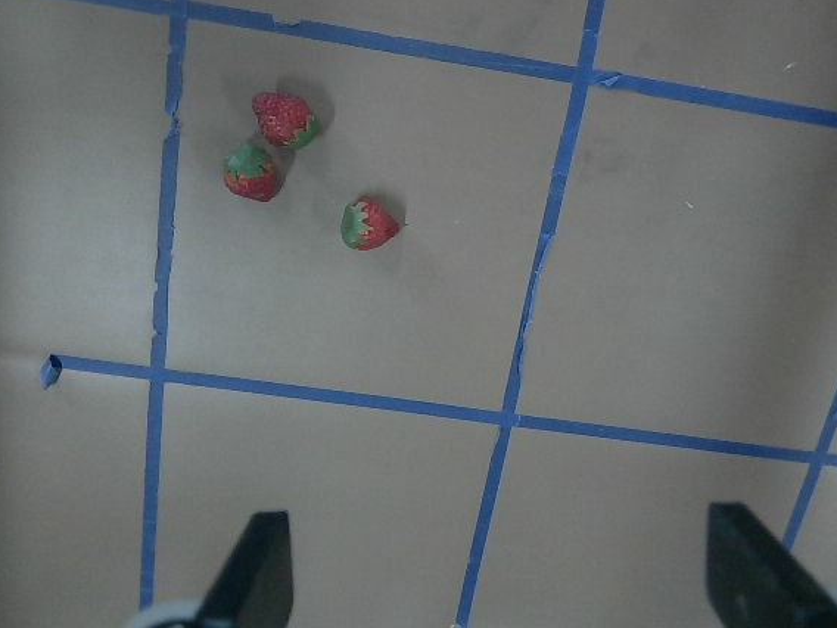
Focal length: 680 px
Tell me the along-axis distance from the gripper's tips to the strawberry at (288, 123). Close to 24.3 centimetres.
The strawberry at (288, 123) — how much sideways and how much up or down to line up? Move the gripper 10.3 centimetres to the left and 12.1 centimetres up.
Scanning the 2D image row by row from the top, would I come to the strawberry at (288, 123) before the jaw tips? Yes.
